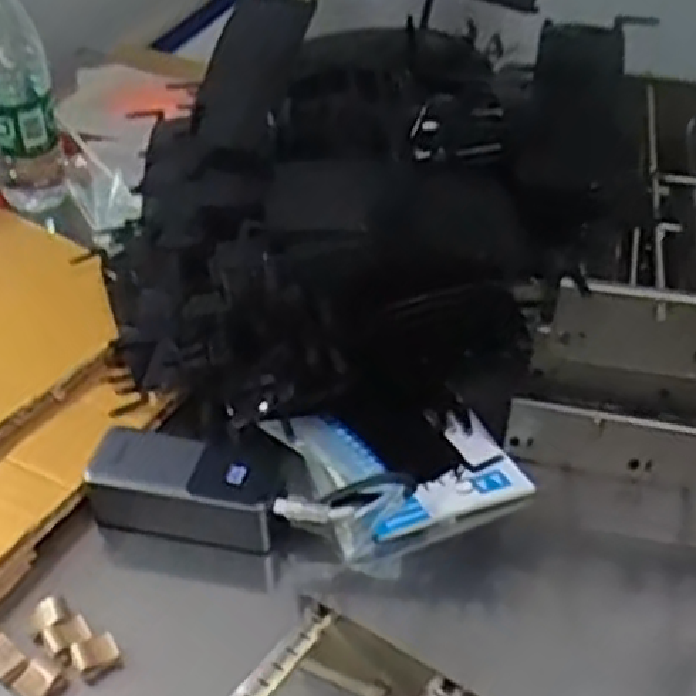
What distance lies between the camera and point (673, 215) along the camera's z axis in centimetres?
76.7

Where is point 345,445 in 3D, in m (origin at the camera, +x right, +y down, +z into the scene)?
(-0.001, 0.071, 0.713)

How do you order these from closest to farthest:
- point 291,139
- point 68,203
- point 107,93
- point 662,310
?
1. point 662,310
2. point 291,139
3. point 68,203
4. point 107,93

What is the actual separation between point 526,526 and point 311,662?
0.24 metres

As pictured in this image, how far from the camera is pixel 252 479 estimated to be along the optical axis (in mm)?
664

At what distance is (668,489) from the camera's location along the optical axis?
719 millimetres

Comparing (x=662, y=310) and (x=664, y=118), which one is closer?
(x=662, y=310)

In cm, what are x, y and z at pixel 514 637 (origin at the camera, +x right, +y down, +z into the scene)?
(14.1, 24.4, 81.3)

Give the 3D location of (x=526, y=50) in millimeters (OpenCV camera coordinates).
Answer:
(140, -233, 788)

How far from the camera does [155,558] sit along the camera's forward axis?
0.69m

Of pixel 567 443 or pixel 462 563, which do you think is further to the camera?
pixel 462 563

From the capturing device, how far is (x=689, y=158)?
2.684 feet

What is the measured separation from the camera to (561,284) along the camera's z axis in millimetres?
606

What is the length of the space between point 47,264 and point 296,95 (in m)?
0.26

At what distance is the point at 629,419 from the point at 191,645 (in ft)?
1.10

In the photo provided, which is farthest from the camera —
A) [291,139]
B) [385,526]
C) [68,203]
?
[68,203]

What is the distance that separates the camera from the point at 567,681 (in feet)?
2.68

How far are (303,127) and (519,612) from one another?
429 millimetres

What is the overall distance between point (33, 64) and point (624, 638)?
0.72 m

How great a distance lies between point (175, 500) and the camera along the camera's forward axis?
25.40 inches

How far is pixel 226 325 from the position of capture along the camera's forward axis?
2.248 feet

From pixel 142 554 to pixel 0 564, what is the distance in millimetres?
102

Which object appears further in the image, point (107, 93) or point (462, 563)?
point (107, 93)
